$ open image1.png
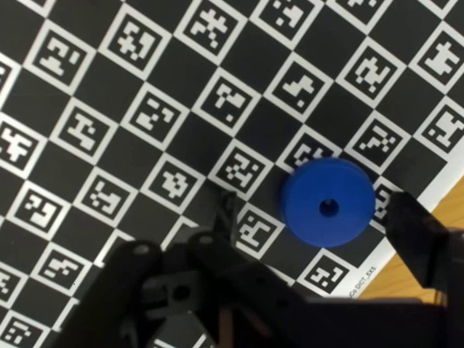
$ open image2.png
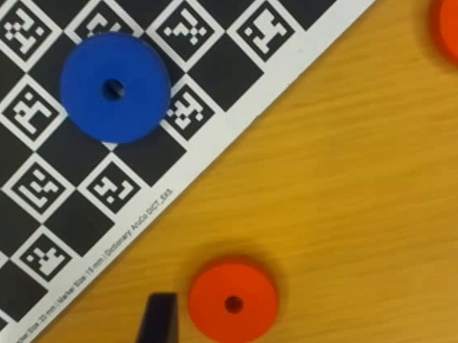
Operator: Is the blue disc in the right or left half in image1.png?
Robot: Right.
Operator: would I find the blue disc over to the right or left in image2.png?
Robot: Left.
